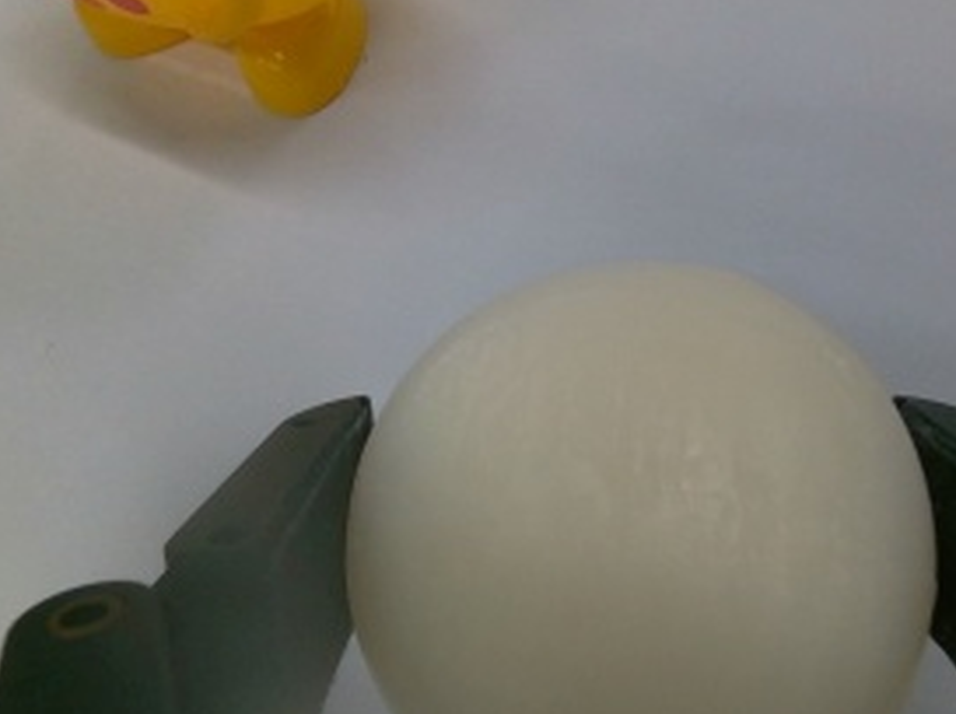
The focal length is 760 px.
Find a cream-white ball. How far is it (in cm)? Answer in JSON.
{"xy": [642, 540], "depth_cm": 7.1}
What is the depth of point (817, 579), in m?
0.071
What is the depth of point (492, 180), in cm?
19.0
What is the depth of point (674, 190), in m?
0.182
